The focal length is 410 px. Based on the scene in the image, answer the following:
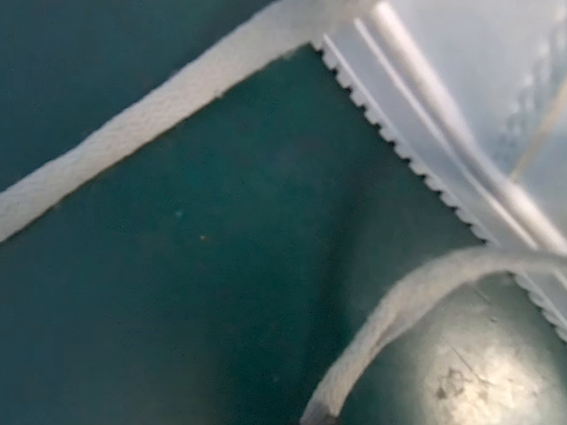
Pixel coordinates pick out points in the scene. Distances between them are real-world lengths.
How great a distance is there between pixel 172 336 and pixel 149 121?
4.7cm

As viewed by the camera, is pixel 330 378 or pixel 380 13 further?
pixel 330 378

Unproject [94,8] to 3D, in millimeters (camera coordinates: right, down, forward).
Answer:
(-43, -43, 96)

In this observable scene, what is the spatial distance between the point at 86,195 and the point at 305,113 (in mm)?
53

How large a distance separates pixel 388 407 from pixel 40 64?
0.11m

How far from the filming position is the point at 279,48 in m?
0.09

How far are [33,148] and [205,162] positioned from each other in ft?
0.13

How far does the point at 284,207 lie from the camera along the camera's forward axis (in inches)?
3.75

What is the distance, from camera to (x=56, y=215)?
100mm

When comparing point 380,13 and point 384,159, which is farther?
point 384,159

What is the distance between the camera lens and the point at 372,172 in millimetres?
93

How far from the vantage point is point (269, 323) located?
97mm

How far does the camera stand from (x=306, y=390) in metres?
0.10

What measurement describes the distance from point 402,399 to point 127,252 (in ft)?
0.23

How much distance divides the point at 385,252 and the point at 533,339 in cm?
3.9

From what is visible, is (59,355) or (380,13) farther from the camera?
(59,355)

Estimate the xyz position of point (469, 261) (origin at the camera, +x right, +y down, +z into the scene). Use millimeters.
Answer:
(42, 10, 90)

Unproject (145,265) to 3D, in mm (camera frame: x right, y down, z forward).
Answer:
(-32, 12, 99)

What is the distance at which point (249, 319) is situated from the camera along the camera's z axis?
0.10 meters

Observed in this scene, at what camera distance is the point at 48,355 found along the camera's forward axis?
103mm

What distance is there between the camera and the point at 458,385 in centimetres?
9.5
